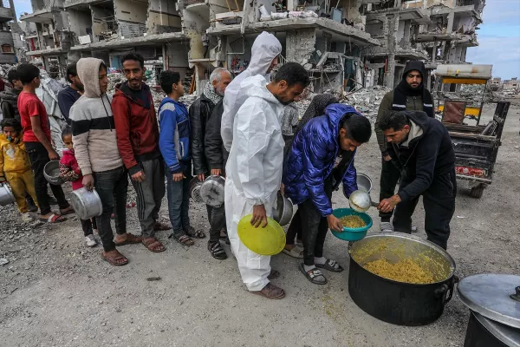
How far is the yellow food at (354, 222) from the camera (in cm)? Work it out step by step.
Edge pixels: (341, 222), (364, 221)
Actual size ≈ 22.2 cm
Size in the image = sqrt((364 - 341)^2 + (222 - 221)^2) = 23 px
Focal length ≈ 300 px
Depth = focal length * actual size / size in the image = 300 * 22.2 / 23 = 289.6 cm
